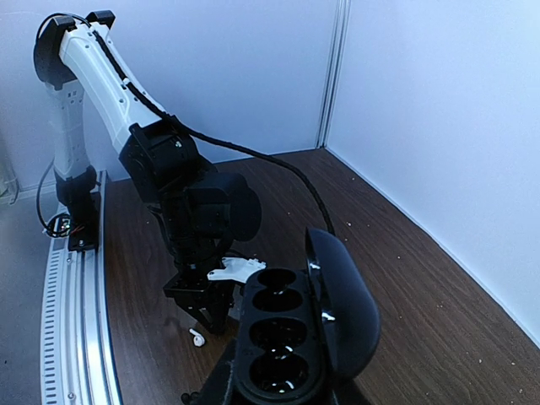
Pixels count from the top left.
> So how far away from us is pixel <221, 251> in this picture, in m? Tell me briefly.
Pixel <221, 251> sits about 0.346 m away.
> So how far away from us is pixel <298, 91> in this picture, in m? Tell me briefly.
Pixel <298, 91> sits about 0.860 m away.
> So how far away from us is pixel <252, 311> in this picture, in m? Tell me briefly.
Pixel <252, 311> sits about 0.081 m away.
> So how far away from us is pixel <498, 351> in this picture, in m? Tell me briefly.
Pixel <498, 351> sits about 0.371 m away.
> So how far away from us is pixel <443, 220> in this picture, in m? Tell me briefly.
Pixel <443, 220> sits about 0.612 m away.
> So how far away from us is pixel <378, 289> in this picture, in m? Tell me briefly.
Pixel <378, 289> sits about 0.492 m away.
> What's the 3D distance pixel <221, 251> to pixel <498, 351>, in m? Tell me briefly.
~0.536 m
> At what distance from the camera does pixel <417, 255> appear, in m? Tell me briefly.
That's 0.574 m.
